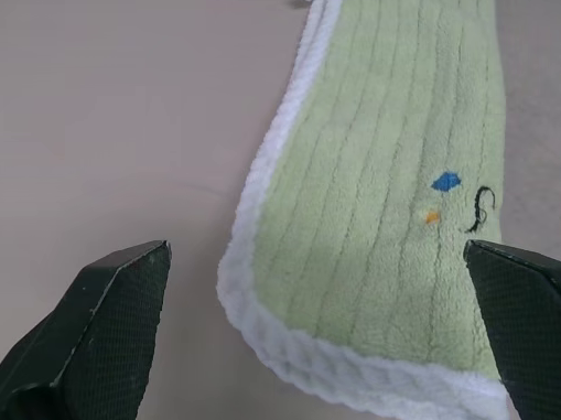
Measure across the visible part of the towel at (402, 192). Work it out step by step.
Real size ≈ 10.5 cm
Edge pixels: (243, 194), (502, 191)
Size in the image = √((502 − 243)² + (194 − 191)²) = 259 px
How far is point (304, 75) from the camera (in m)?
0.22
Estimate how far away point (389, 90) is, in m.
0.21
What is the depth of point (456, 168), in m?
0.18
